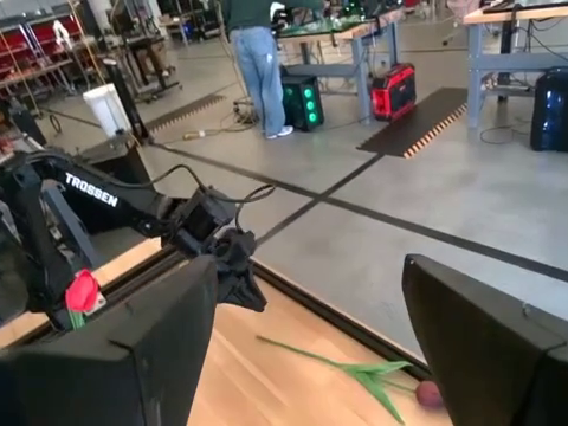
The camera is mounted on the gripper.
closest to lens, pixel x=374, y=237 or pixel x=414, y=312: pixel x=414, y=312
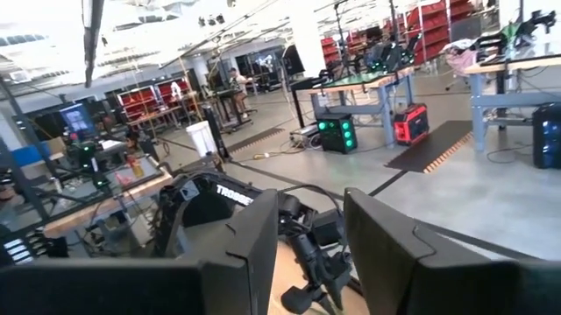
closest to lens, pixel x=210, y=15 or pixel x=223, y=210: pixel x=223, y=210
